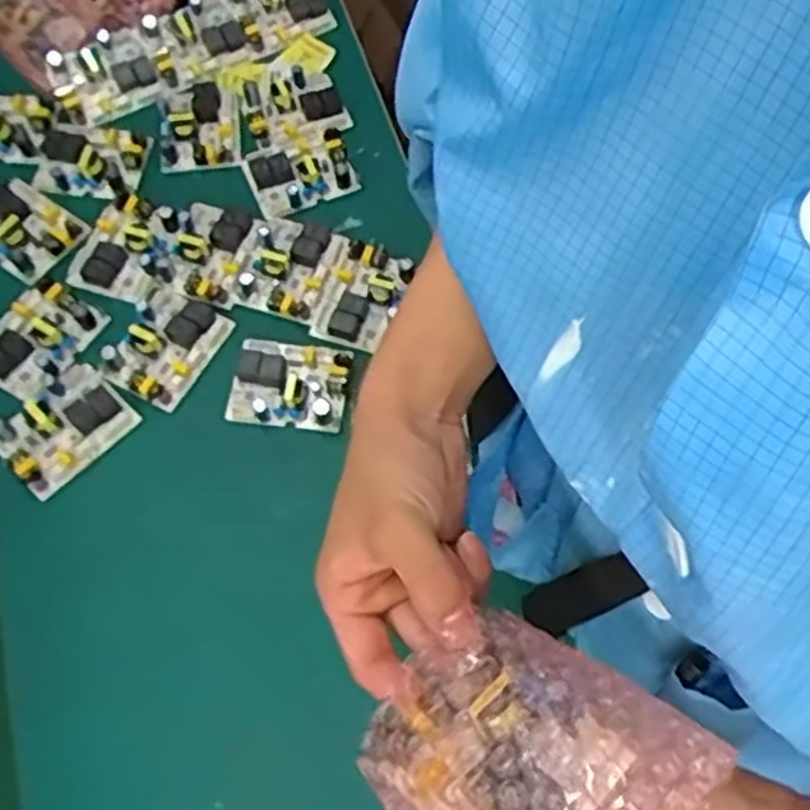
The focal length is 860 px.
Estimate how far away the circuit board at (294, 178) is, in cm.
69.0
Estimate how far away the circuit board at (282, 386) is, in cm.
60.3
